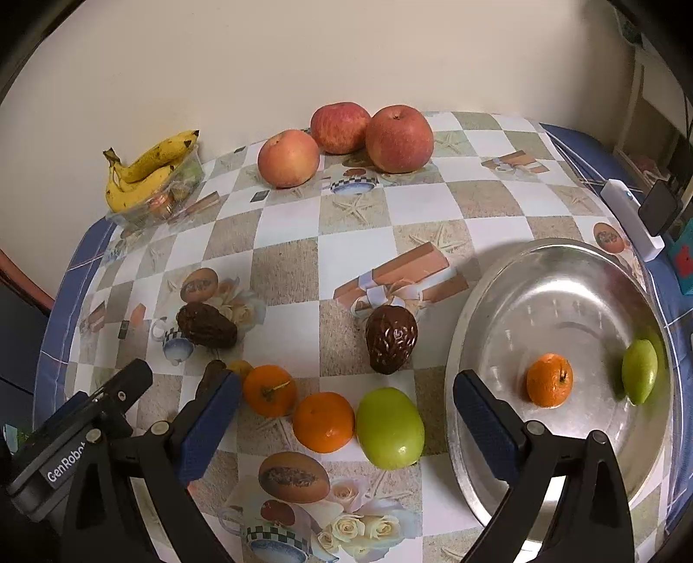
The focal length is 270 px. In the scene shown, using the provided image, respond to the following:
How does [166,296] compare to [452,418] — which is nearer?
[452,418]

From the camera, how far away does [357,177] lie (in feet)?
0.911

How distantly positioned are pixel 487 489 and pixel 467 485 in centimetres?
2.5

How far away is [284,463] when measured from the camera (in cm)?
15.9

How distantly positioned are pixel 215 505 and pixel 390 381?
175mm

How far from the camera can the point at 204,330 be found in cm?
19.5

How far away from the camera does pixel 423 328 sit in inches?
7.38

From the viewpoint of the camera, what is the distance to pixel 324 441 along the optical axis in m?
0.139

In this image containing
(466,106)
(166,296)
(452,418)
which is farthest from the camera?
(466,106)

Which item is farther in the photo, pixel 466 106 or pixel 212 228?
pixel 466 106

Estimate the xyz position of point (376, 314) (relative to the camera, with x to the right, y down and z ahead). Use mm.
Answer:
(20, 11, 170)

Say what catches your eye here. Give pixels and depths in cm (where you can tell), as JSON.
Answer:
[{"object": "green fruit", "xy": [640, 371]}, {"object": "phone", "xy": [658, 208]}, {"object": "metal plate", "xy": [476, 303], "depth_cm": 15.4}, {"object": "teal box", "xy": [681, 264]}]

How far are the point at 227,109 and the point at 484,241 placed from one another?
1.358 feet

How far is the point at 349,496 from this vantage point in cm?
14.1

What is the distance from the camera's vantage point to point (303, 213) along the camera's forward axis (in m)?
0.258

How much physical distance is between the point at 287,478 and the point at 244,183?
34.6 cm

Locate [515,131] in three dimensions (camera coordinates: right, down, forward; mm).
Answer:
(252, -246, 276)

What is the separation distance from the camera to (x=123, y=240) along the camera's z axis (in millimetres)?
349
